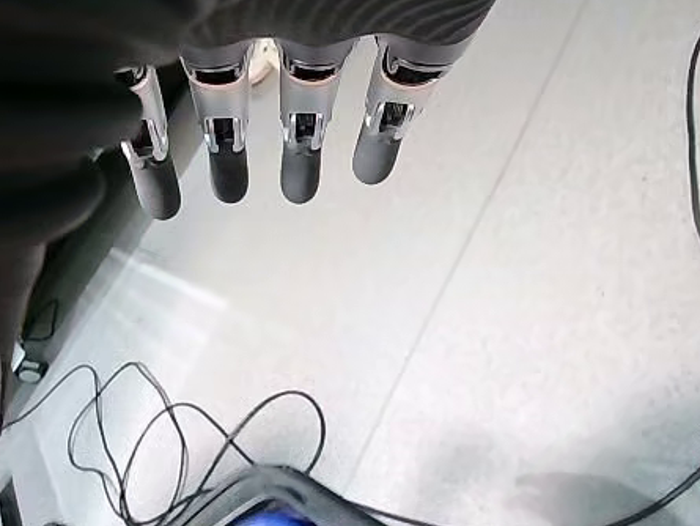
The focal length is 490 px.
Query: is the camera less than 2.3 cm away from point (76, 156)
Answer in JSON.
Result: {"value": false}
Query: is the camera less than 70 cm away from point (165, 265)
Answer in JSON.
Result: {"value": false}
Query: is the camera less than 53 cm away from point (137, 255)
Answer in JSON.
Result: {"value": false}
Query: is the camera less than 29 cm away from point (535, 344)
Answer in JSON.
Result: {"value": false}
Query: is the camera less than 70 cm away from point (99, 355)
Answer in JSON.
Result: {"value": false}
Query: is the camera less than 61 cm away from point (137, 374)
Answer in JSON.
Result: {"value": false}
